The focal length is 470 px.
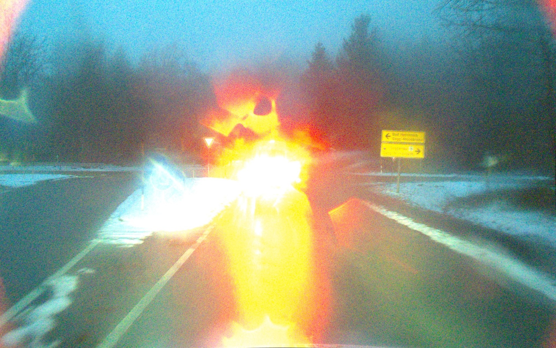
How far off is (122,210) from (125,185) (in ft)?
8.55

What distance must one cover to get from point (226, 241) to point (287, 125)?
6299 centimetres

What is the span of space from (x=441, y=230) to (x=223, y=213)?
6455 mm

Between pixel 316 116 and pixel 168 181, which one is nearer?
pixel 168 181

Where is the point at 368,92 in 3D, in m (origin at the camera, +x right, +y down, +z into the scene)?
(4.53, -3.97, 24.64)

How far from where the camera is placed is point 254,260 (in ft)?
25.2

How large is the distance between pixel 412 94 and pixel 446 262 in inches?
691

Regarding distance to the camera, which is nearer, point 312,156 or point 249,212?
point 249,212

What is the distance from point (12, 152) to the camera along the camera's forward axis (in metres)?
50.4

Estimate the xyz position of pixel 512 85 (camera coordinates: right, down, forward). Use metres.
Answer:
(8.28, -2.96, 16.85)

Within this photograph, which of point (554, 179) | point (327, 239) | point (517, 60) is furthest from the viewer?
point (517, 60)

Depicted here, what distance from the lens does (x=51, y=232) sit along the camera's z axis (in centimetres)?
1000

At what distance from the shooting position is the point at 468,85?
19955mm

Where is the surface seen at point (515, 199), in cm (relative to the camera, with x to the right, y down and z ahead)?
(956, 112, 1920)

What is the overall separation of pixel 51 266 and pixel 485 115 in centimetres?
1868

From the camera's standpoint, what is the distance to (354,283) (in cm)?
632

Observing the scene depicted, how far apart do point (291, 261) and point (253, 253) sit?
2.65ft

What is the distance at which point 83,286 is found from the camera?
19.2ft

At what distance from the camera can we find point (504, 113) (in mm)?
17337

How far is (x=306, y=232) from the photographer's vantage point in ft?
35.3

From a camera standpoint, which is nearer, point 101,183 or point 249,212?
point 101,183

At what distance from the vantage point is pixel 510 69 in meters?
20.3

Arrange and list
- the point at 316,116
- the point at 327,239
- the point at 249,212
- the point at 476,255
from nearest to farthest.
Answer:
the point at 476,255 → the point at 327,239 → the point at 249,212 → the point at 316,116
